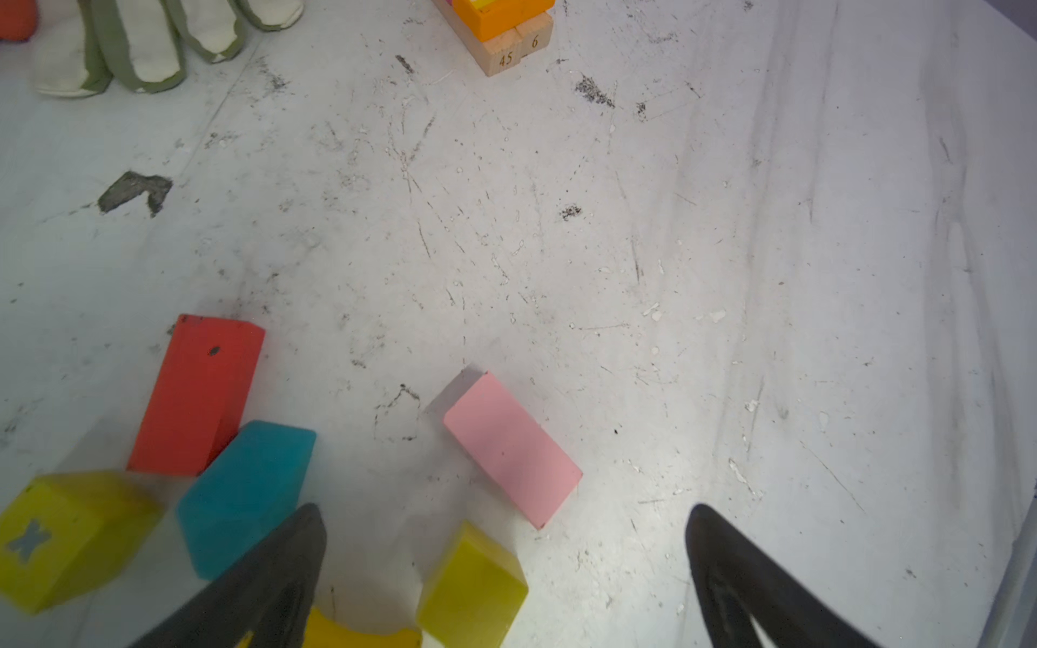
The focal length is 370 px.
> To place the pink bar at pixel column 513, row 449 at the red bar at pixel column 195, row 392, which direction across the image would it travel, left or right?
left
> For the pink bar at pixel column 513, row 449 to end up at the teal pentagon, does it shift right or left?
left
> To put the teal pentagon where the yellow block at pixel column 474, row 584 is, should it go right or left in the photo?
right
